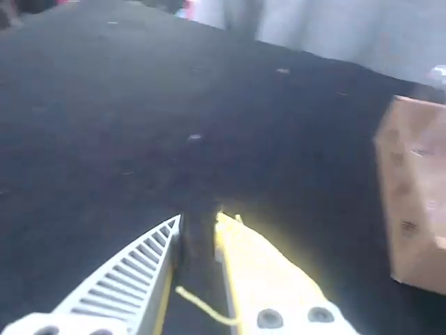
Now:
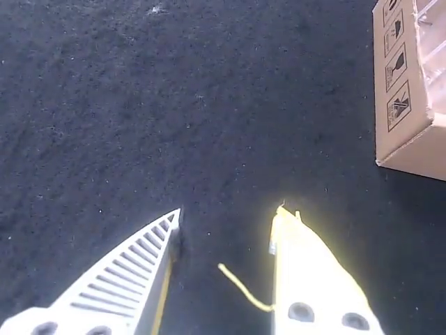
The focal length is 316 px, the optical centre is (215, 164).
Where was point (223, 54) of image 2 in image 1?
[254, 170]
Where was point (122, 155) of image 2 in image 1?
hidden
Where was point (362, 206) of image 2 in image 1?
[382, 319]
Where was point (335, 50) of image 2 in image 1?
[350, 172]
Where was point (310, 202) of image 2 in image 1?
hidden
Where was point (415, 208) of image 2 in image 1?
[431, 323]
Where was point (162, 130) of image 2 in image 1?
[201, 232]
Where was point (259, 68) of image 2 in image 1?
[285, 183]
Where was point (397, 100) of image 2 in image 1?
[407, 221]
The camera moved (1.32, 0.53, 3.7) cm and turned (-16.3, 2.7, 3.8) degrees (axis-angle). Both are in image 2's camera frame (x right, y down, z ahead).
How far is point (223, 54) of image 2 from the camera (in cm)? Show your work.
Same point in image 1: (254, 170)
Lens distortion: small
Without the rotation = (254, 170) rotated by (16.3, -2.7, -3.8) degrees = (237, 76)
Shift in y = 76 - 54 = 22 px
Pixels from centre = 76 - 164 = -88 px
Depth = (focal length × move down - pixels from centre × move ahead) / shift = (316 × 0.53 - (-88) × 3.7) / 22 = (167.48 - (-325.6)) / 22 = 493.08 / 22 = 22.4 cm
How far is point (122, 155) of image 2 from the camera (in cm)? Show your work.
Same point in image 1: hidden, so can't triangulate
Depth ≈ 19.0 cm
